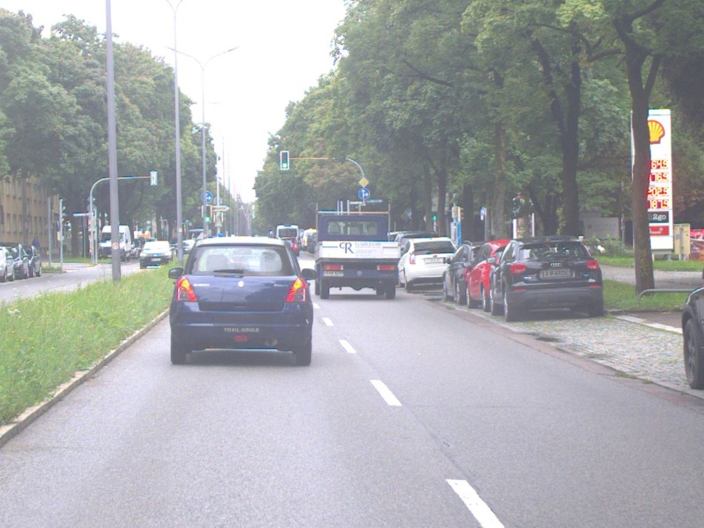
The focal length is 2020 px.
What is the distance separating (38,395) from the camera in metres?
15.1

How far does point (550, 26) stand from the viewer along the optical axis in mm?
41552

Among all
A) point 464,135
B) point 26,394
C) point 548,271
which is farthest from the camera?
point 464,135

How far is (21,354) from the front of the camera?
17036 millimetres

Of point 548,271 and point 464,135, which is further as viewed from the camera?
point 464,135

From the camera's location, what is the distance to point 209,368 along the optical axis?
23.1m

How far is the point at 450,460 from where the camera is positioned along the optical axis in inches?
557

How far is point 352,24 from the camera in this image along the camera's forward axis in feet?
199

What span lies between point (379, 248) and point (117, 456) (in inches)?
1384

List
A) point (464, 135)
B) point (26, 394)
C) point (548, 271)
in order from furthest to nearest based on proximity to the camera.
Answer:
point (464, 135) > point (548, 271) > point (26, 394)

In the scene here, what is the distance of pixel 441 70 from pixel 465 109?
680 centimetres

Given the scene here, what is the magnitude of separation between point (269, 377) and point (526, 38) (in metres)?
20.8

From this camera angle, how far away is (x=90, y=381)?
19.8 m

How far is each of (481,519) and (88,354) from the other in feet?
33.3

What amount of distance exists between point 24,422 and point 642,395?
23.6ft

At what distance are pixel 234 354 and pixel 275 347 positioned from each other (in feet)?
1.60

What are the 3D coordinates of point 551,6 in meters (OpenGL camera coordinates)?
(4.03, 5.17, -40.96)

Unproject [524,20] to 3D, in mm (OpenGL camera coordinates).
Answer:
(3495, 4911, -41096)

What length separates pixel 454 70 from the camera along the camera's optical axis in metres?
60.6

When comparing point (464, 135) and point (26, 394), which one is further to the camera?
point (464, 135)

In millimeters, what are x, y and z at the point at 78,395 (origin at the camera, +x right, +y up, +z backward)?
(-2428, -1161, -17853)

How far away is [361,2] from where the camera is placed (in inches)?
2815
